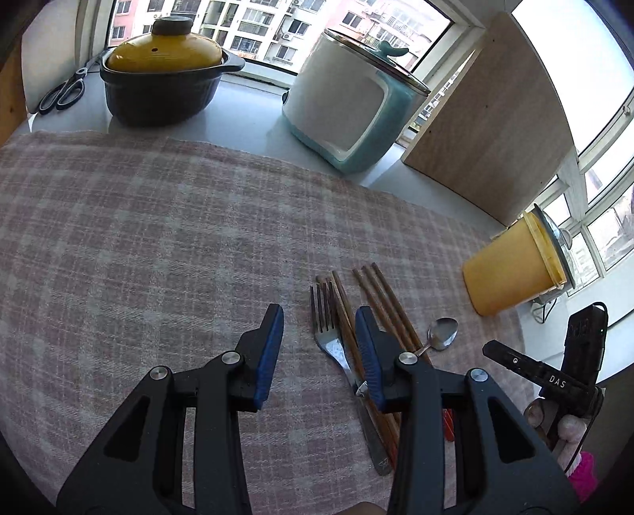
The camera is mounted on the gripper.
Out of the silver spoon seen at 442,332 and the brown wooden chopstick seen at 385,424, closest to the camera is the brown wooden chopstick.
